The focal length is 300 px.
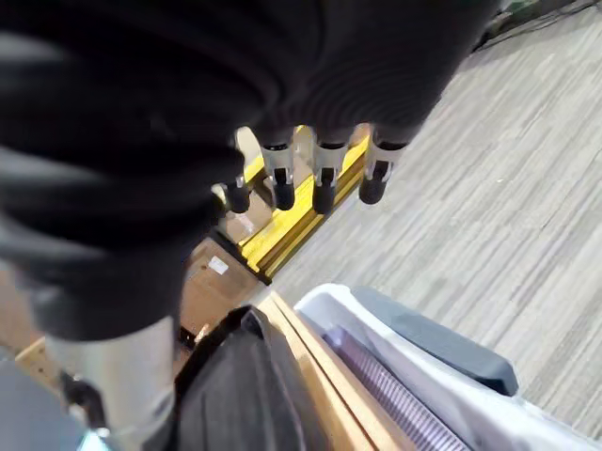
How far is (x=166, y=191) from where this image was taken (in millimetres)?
94

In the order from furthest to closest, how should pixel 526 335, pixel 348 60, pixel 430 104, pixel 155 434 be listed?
pixel 526 335 > pixel 155 434 > pixel 430 104 > pixel 348 60

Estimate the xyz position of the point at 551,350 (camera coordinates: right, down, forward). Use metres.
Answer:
(0.476, 0.200, 0.524)

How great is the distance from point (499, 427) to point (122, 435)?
0.226 meters

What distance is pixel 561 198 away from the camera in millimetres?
708

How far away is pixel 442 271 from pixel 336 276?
41.6 cm

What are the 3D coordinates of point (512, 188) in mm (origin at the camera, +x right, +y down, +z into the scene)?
(641, -145, 837)

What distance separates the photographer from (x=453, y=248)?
845 mm

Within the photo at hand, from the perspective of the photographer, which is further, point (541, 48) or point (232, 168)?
point (541, 48)

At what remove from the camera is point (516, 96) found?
1.087 m

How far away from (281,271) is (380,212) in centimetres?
58.9

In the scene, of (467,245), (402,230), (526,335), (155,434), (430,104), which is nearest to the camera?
(430,104)

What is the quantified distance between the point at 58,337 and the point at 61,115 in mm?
103

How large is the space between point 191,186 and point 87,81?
3.8 centimetres

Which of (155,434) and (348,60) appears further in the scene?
(155,434)

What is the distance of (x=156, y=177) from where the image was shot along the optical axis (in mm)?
91

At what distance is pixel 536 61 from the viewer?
113.9cm

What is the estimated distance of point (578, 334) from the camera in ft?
1.678

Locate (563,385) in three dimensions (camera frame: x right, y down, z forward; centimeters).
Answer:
(46.1, 24.3, 48.1)

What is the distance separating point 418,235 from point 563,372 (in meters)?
0.547

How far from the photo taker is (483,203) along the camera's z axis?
0.873 metres

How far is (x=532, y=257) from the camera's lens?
2.179 ft
